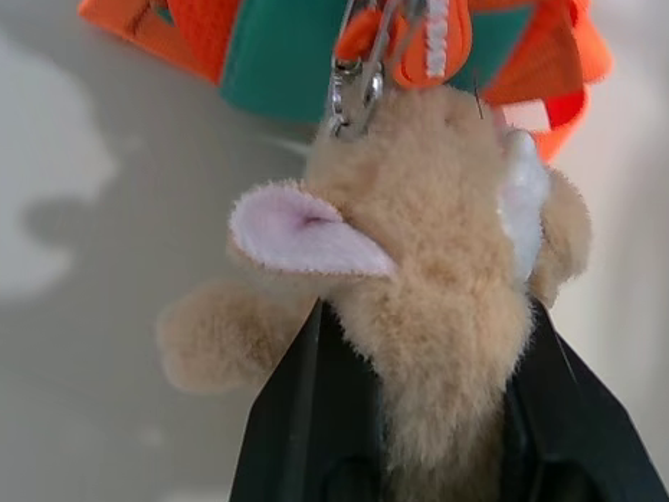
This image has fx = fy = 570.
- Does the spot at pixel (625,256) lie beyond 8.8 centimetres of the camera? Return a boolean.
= true
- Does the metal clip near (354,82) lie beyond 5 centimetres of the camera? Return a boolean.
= true
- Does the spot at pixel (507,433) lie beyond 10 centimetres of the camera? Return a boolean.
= false
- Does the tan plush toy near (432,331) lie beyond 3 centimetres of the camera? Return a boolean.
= true
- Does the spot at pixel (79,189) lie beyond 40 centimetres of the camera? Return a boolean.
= false
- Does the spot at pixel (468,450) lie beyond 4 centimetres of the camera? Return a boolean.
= true
